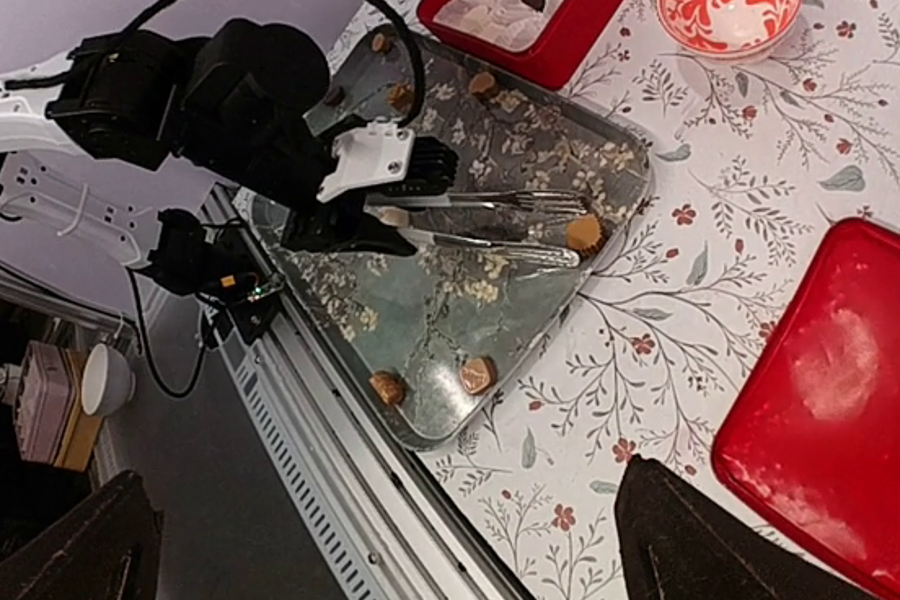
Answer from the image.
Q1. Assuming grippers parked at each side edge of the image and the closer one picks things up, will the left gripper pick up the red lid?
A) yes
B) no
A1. B)

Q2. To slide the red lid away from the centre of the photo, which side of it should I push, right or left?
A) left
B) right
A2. A)

